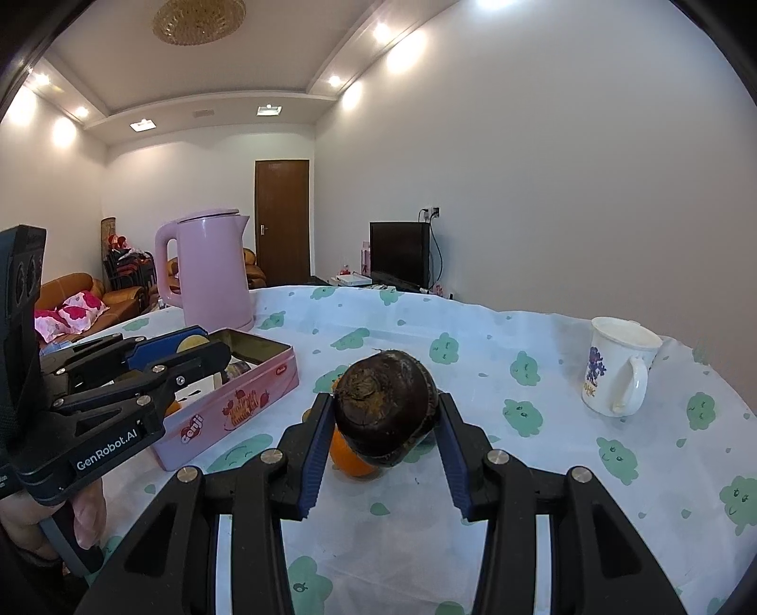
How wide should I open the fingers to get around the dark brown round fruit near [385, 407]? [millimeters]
42 mm
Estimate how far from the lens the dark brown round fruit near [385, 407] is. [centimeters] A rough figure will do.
10 cm
